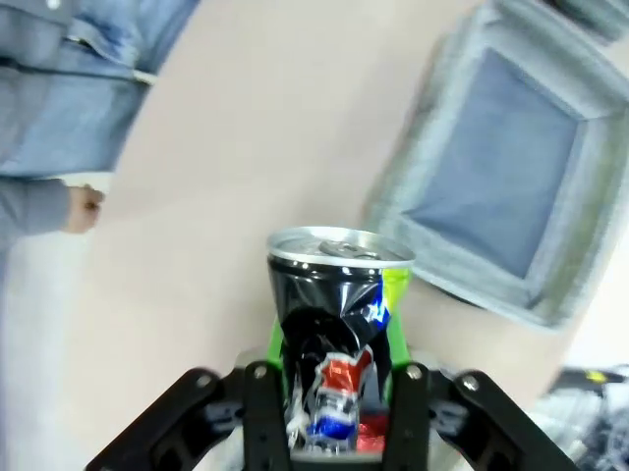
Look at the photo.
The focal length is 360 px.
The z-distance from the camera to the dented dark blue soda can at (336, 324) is 11 cm.
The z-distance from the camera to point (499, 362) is 37 cm.
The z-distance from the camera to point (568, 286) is 30 cm.
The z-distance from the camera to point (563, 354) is 36 cm.
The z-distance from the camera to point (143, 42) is 33 cm.
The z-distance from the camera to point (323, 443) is 10 cm.
